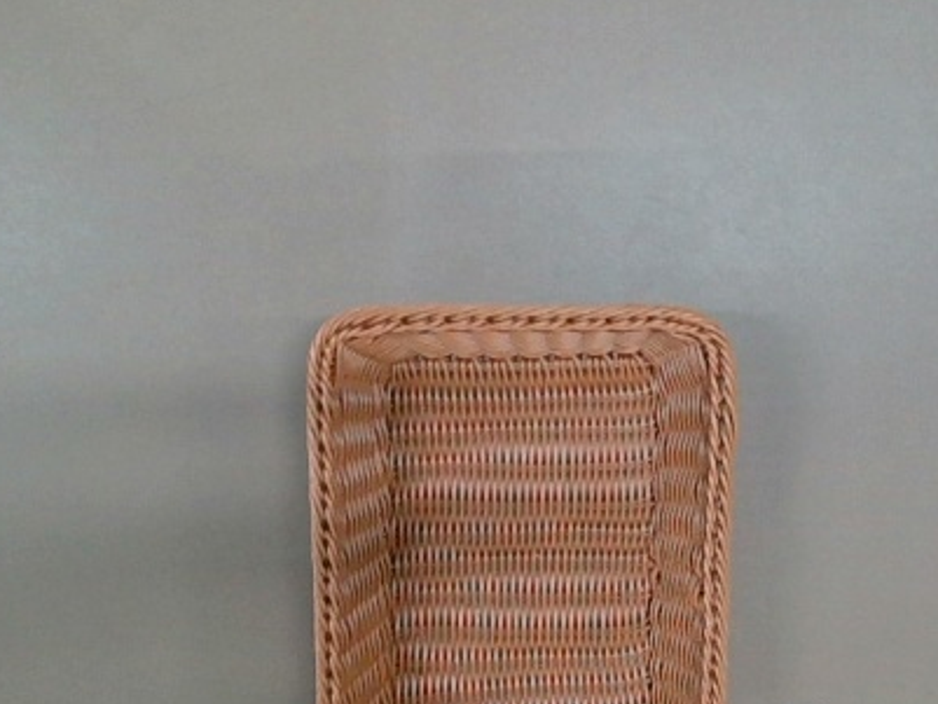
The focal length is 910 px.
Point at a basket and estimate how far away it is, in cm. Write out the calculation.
Position in the image: (518, 466)
Edges: (316, 584), (726, 584)
Size in pixels = 726 - 316 = 410 px
Actual size ≈ 24.0 cm
Depth = focal length * actual size / size in pixels = 910 * 24.0 / 410 = 53.3 cm
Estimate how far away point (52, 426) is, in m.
0.572
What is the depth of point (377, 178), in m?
0.559
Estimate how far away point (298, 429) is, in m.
0.577
